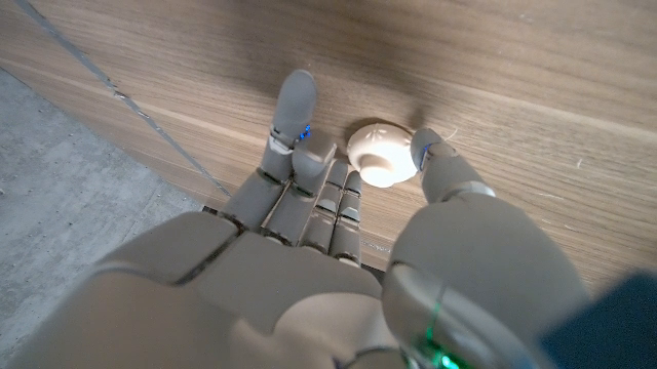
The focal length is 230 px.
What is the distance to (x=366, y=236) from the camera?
1.299 ft

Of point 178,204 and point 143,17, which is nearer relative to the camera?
point 143,17

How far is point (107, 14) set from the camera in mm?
152

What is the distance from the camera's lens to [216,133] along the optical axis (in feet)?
0.826

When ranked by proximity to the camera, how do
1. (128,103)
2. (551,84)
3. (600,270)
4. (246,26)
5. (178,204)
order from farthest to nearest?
(178,204) → (128,103) → (600,270) → (246,26) → (551,84)

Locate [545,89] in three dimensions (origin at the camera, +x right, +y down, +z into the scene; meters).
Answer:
(0.094, -0.042, 0.101)

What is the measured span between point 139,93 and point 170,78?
7.5 cm

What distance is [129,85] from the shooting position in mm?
223

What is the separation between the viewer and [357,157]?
0.160 m

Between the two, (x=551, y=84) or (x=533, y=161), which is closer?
(x=551, y=84)

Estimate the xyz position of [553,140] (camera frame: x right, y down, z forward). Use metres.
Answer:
(0.116, -0.025, 0.121)

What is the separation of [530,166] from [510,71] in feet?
0.229

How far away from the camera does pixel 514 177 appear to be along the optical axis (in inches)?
6.04

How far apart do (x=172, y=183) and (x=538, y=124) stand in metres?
0.696

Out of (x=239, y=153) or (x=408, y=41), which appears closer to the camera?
(x=408, y=41)

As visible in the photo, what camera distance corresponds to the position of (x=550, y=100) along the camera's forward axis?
0.343ft

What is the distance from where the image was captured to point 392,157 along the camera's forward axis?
5.88 inches

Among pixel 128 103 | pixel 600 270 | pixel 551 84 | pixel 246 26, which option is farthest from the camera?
pixel 128 103

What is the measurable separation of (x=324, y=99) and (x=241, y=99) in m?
0.075

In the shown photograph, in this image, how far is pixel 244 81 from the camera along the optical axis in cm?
16.2

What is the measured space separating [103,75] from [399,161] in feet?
0.951

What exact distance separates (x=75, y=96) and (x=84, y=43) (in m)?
0.171

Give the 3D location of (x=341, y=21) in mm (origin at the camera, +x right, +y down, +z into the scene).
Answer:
(4, -73, 105)
